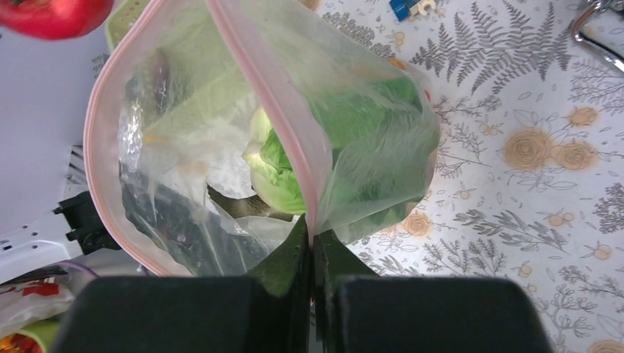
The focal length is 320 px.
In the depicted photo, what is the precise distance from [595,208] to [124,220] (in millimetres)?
408

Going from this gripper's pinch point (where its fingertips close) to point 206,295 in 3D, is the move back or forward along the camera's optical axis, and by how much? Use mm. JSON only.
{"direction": "back", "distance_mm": 117}

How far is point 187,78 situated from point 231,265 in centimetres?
10.8

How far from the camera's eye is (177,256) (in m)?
0.189

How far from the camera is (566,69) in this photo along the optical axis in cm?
31.7

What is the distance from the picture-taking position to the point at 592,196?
1.022 ft

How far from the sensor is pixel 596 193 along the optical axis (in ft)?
1.018

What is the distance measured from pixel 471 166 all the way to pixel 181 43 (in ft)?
1.051

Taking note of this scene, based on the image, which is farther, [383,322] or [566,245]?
[566,245]

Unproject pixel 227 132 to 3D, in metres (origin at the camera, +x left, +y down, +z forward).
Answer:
(0.052, -0.028, 0.189)

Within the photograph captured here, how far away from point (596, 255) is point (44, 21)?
1.591 ft

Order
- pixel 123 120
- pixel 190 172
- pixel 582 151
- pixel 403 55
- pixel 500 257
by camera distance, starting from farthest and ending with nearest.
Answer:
pixel 403 55
pixel 500 257
pixel 582 151
pixel 190 172
pixel 123 120

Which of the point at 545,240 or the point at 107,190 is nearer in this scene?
the point at 107,190

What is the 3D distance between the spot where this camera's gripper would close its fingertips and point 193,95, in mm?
98

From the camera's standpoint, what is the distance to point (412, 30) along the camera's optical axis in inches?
15.01

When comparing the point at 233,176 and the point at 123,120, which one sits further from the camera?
the point at 233,176

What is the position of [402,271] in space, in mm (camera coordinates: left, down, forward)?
(-110, 114, 396)

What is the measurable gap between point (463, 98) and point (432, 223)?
5.86 inches

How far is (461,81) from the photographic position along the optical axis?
14.17 inches

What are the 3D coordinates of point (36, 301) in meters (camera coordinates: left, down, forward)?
(0.590, 0.256, 0.666)

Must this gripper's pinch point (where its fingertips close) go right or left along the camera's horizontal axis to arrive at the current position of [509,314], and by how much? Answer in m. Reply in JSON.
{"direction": "right", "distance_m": 0.020}

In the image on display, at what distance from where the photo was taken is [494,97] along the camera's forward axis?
346 millimetres

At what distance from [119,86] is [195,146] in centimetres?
5.0

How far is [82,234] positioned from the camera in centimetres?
44.5

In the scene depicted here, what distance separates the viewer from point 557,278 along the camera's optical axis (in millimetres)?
326

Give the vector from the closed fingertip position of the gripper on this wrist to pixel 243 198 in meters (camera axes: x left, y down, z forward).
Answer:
(0.041, -0.007, 0.039)

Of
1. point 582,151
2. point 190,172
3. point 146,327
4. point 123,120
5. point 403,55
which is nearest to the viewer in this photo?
point 146,327
